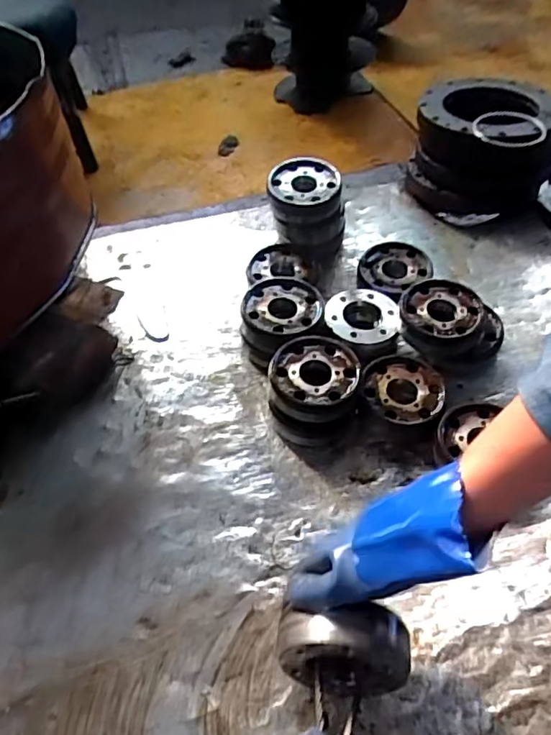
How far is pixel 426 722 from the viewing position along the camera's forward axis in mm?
552

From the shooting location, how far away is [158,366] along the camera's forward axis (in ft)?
2.670

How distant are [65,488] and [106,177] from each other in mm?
643

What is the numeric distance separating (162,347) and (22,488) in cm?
27.0

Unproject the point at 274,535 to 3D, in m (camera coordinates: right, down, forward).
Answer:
(-0.001, 0.200, 0.672)

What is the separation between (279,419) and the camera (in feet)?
2.495

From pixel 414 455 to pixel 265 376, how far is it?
0.235 meters

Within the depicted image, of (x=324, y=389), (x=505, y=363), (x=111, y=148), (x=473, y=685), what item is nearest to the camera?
(x=473, y=685)

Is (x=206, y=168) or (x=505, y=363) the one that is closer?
(x=505, y=363)

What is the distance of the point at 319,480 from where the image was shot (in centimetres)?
72.7

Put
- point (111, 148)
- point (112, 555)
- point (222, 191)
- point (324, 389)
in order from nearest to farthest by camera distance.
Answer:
point (112, 555) < point (324, 389) < point (222, 191) < point (111, 148)

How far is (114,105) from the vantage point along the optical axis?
1.167 meters

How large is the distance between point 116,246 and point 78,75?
1.763 ft

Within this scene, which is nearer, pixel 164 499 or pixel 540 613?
pixel 540 613

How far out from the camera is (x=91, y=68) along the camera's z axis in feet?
4.013

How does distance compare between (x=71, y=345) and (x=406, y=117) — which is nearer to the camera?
(x=71, y=345)

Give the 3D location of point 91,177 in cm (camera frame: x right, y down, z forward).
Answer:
(-34.9, -36.0, 106.9)

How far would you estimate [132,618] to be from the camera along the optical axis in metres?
0.612

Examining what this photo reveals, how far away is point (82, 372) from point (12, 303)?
17.5 cm

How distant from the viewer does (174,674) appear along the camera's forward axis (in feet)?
1.908

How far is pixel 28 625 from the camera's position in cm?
60.4

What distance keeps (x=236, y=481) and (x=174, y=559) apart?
11.9 centimetres

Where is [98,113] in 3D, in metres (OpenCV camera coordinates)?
(-0.376, -0.540, 1.200)
